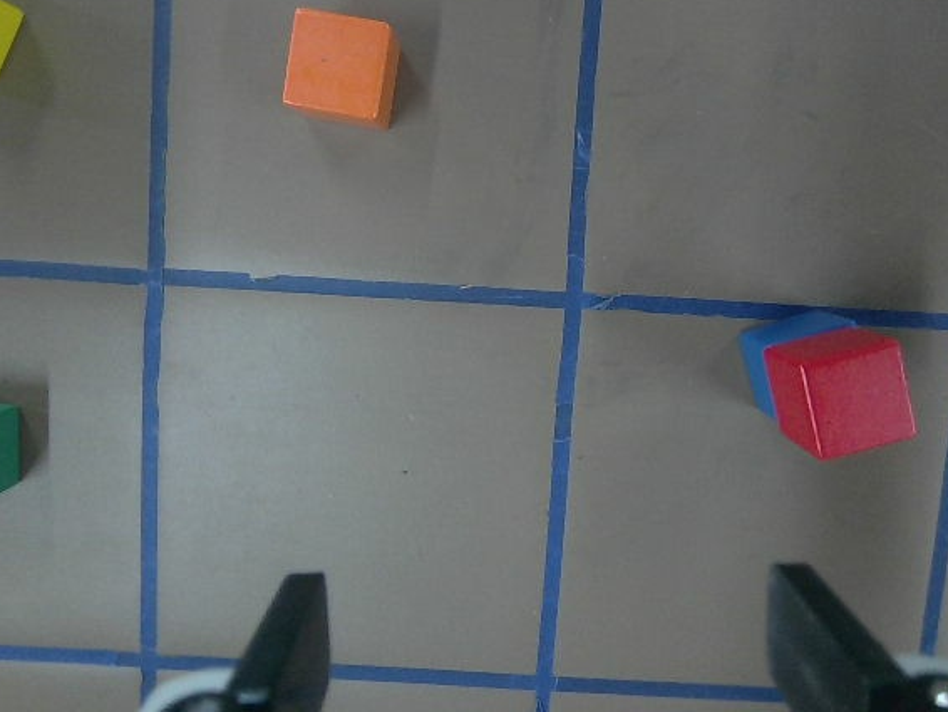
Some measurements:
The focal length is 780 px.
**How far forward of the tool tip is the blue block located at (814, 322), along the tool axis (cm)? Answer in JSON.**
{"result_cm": 27.5}

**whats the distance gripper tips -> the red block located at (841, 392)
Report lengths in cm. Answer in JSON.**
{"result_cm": 26.0}

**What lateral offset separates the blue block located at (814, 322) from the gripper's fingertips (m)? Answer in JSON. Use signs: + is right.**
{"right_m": 0.169}

